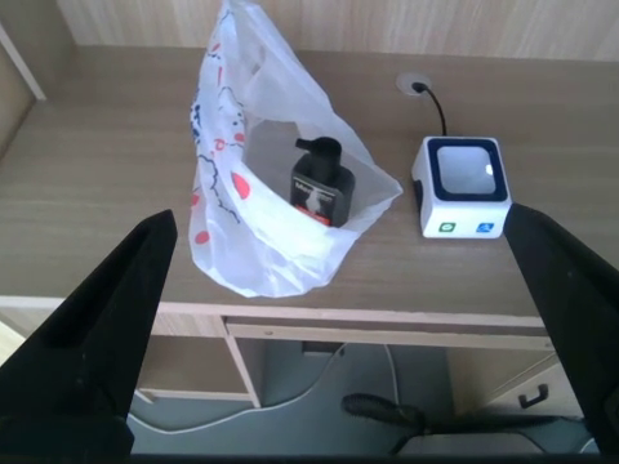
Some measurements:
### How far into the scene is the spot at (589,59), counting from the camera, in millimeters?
That's 751 mm.

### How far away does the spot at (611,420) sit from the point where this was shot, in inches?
Its depth is about 3.4 in.

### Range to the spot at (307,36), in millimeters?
Around 712 mm.

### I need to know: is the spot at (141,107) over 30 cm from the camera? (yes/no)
Yes.

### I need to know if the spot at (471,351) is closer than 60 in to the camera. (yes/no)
Yes.

